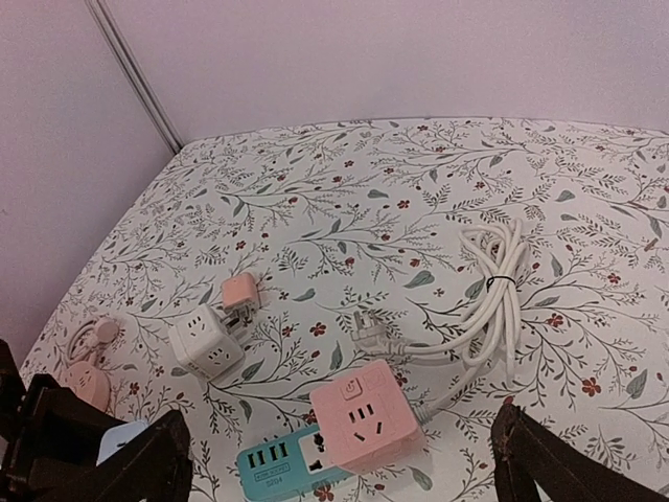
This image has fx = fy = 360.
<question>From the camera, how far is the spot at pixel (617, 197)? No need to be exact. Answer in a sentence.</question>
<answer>Along the camera's viewing axis, the spot at pixel (617, 197) is 36 cm out.</answer>
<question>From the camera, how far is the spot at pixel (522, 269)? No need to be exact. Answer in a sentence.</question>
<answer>Along the camera's viewing axis, the spot at pixel (522, 269) is 34 cm out.</answer>
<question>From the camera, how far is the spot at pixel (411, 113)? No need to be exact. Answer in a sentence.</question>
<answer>Along the camera's viewing axis, the spot at pixel (411, 113) is 60 cm out.</answer>
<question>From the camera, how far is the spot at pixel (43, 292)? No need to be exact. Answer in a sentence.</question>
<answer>Along the camera's viewing axis, the spot at pixel (43, 292) is 56 cm out.</answer>
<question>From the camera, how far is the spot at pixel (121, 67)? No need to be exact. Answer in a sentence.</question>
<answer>Along the camera's viewing axis, the spot at pixel (121, 67) is 68 cm out.</answer>
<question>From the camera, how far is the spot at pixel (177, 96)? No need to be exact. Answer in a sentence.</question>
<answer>Along the camera's viewing axis, the spot at pixel (177, 96) is 75 cm out.</answer>
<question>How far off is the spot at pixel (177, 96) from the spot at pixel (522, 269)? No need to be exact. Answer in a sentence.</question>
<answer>The distance from the spot at pixel (522, 269) to the spot at pixel (177, 96) is 80 cm.</answer>
